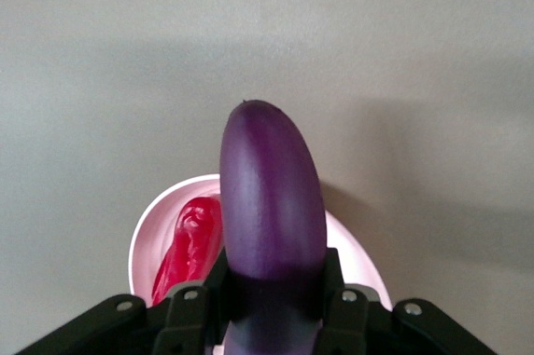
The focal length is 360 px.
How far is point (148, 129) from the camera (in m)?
0.267
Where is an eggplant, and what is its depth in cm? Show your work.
Location: (271, 191)
Endpoints: (223, 233), (325, 231)
Apparent size = √((325 - 223)² + (233 - 231)²) = 102 px
Actual size ≈ 3.5 cm
Distance = focal length × actual size / apparent size = 360 × 3.5 / 102 = 12.4 cm
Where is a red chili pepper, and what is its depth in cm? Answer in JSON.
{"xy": [191, 254], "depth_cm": 23.7}
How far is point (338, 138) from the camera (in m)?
0.223
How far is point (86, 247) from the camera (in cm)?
31.9
